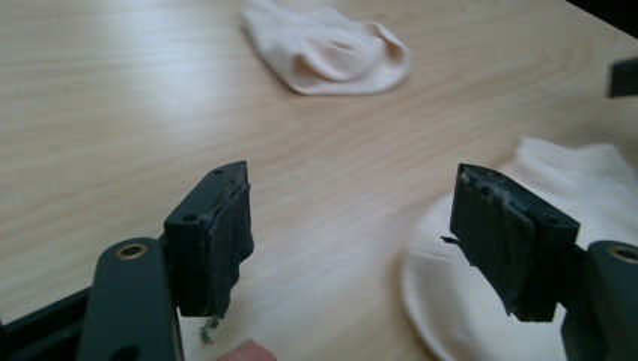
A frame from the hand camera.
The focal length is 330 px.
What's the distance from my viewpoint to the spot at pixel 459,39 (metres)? Approximately 0.293 m.
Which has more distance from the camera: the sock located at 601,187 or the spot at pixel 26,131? The sock located at 601,187.
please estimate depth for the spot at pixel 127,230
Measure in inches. Approximately 4.9 in.
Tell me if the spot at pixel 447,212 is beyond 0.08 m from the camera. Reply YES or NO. YES.
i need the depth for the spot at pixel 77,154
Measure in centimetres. Approximately 14.0 cm.
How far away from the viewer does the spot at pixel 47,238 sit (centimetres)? Approximately 11.6 cm.
